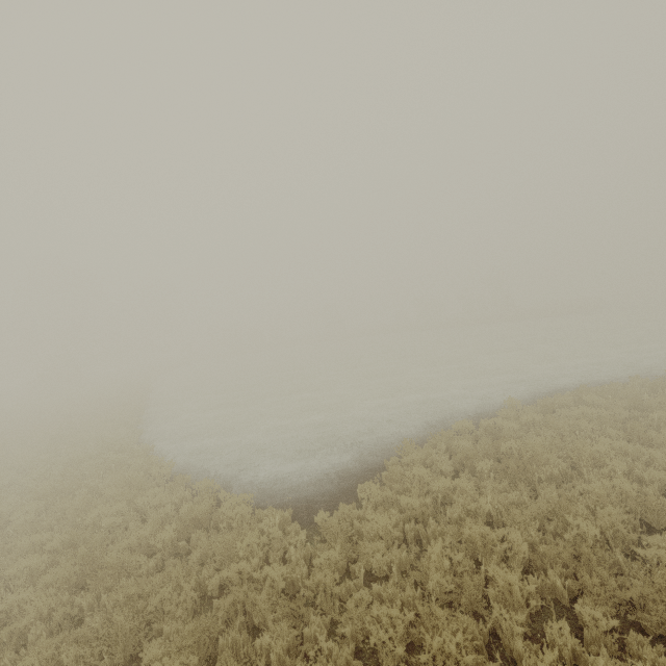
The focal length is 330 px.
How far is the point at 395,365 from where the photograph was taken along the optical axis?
1112 inches

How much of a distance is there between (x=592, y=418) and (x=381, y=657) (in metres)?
9.21

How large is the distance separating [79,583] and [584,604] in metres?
8.82

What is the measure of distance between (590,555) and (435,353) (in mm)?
26707

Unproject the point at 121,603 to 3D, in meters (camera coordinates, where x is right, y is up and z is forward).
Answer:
(-3.50, -4.46, 5.50)

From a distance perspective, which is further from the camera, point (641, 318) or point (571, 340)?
point (641, 318)

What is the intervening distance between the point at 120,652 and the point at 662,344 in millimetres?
28023

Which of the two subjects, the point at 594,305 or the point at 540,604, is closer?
the point at 540,604

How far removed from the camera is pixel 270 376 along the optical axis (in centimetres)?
3291

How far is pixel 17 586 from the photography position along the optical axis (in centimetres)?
672

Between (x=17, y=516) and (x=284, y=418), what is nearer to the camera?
(x=17, y=516)

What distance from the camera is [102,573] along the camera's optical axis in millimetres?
6602

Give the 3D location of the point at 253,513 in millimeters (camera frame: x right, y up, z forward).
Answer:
(-2040, -4626, 8531)

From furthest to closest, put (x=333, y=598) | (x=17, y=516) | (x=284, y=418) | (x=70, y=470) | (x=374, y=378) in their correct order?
(x=374, y=378)
(x=284, y=418)
(x=70, y=470)
(x=17, y=516)
(x=333, y=598)

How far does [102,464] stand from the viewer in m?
12.9

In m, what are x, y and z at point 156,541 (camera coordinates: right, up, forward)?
(-3.83, -4.53, 7.23)

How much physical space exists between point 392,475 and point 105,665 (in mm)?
6439

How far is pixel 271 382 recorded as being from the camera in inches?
1156

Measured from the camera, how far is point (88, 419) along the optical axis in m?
21.5

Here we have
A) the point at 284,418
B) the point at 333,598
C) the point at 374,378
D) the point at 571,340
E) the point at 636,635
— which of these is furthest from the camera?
the point at 571,340

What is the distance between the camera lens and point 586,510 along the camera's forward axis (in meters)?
6.16

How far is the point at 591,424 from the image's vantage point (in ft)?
31.0
